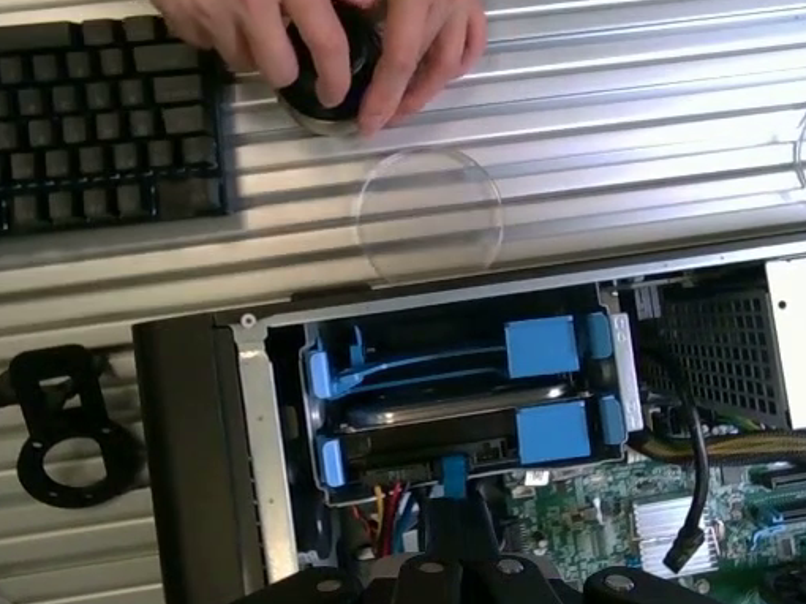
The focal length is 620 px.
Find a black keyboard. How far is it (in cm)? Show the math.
Location: (45, 128)
Endpoints: (53, 24), (70, 226)
Span in pixels = sqrt((70 - 53)^2 + (226 - 24)^2) = 203 px
Physical span ≈ 11.7 cm
Depth = focal length * physical span / span in pixels = 620 * 11.7 / 203 = 35.7 cm
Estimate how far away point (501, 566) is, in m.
0.109
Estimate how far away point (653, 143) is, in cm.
40.8
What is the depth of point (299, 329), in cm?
23.1
